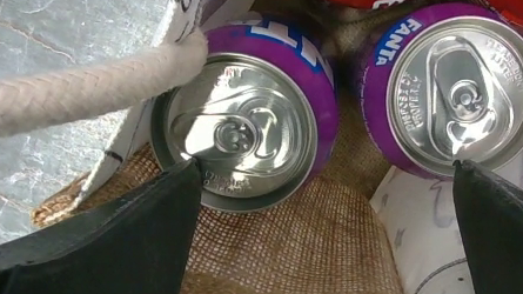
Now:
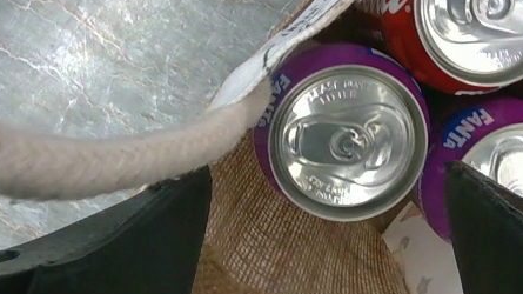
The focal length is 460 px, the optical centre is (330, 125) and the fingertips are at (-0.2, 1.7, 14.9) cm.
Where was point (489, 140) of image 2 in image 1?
[421, 47]
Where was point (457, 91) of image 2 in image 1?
[374, 2]
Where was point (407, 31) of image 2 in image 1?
out of view
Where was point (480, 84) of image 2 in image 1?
out of view
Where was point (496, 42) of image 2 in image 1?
out of view
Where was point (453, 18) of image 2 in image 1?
out of view
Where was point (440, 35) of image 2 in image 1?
out of view
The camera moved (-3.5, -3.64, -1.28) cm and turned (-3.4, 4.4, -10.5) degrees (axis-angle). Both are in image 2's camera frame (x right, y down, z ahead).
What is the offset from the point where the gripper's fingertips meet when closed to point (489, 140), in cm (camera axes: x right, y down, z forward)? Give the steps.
Same point in image 1: (421, 47)
Lens distortion: small
With the camera's turn undone = (421, 47) rotated by (3.4, -4.4, 10.5) degrees = (401, 35)
Shift in y = 35 - 140 = -105 px
Pixels from centre = 35 - 125 = -90 px
Depth = (focal length * move down - pixels from centre * move ahead) / shift = (460 * (-3.64) - (-90) * (-1.28)) / (-105) = (-1674.4 - 115.2) / (-105) = -1789.6 / (-105) = 17.0 cm
Right of the camera = (x - centre x) * depth / focal length = (489 - 330) * 17.0 / 460 = 5.9 cm
Down from the camera = (y - centre y) * depth / focal length = (140 - 125) * 17.0 / 460 = 0.6 cm
Offset = (right, down, depth) - fingertips = (5.9, 0.6, 17.0) - (-0.2, 1.7, 14.9) = (6.1, -1.1, 2.1) cm
Would closing now pinch that exact spot? no
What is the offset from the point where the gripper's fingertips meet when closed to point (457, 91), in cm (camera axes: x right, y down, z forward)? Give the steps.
Same point in image 1: (374, 2)
Lens distortion: small
With the camera's turn undone = (374, 2) rotated by (3.4, -4.4, 10.5) degrees = (364, -20)
Shift in y = -20 - 91 = -111 px
Pixels from centre = -20 - 125 = -145 px
Depth = (focal length * move down - pixels from centre * move ahead) / shift = (460 * (-3.64) - (-145) * (-1.28)) / (-111) = (-1674.4 - 185.6) / (-111) = -1860 / (-111) = 16.8 cm
Right of the camera = (x - centre x) * depth / focal length = (457 - 330) * 16.8 / 460 = 4.6 cm
Down from the camera = (y - centre y) * depth / focal length = (91 - 125) * 16.8 / 460 = -1.2 cm
Offset = (right, down, depth) - fingertips = (4.6, -1.2, 16.8) - (-0.2, 1.7, 14.9) = (4.8, -2.9, 1.9) cm
Would closing now pinch that exact spot? no
